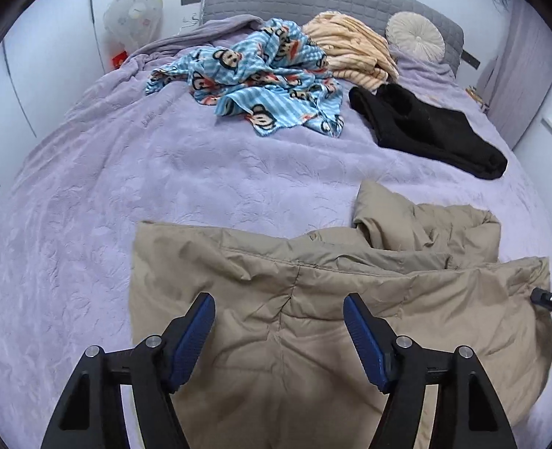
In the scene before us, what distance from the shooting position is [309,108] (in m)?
0.383

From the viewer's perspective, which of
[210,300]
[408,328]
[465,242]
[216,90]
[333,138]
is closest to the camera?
[210,300]

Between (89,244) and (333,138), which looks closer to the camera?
(89,244)

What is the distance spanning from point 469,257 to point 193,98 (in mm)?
585

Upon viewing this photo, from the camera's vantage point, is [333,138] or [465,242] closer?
[465,242]

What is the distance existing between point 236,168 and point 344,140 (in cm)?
19.0

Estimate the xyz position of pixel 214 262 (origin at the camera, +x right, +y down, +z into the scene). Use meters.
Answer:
(-0.040, 0.024, 0.144)

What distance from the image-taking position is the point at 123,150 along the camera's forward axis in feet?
1.101

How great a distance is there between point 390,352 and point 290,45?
60.4cm

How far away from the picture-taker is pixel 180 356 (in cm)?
6.9

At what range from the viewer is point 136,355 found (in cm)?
6.2

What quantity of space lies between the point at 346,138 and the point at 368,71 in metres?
0.421

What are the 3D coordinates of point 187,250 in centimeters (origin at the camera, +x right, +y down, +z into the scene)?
(-6.0, 1.7, 14.5)

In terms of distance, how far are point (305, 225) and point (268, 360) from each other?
0.560 feet

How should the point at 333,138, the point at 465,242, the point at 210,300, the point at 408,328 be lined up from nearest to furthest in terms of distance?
the point at 210,300 < the point at 408,328 < the point at 465,242 < the point at 333,138

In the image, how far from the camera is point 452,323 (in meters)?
0.143

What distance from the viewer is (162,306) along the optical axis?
135 millimetres

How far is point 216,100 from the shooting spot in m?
0.429

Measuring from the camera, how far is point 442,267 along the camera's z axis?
17.3 cm

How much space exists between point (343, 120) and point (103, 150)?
1.502 feet

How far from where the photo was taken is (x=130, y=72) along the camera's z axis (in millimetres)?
529

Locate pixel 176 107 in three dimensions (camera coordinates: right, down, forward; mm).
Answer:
(-212, -250, 407)

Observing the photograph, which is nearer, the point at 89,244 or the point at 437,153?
the point at 89,244
